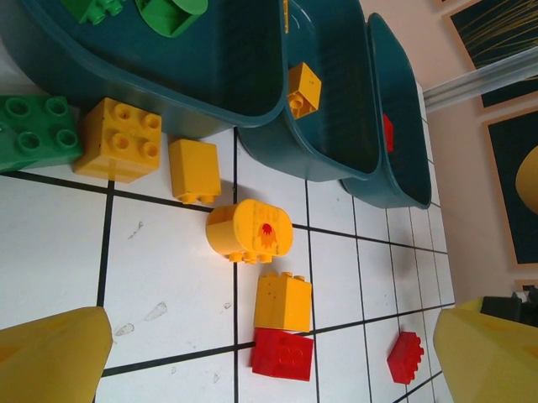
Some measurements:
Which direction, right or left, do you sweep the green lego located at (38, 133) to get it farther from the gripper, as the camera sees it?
left

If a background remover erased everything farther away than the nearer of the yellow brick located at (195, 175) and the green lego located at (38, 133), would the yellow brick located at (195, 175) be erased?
yes

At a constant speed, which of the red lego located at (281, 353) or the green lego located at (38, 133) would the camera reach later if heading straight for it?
the red lego

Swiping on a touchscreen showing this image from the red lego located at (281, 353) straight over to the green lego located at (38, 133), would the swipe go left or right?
left

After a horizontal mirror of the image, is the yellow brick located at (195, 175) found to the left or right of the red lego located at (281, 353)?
right

